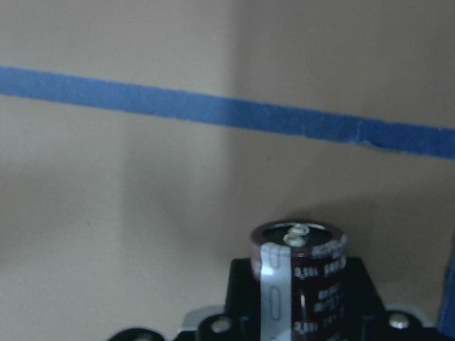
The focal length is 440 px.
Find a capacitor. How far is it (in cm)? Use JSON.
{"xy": [297, 254], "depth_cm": 13.0}
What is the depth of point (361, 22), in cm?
14.5
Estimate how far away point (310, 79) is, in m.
0.148
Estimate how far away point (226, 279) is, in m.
0.158
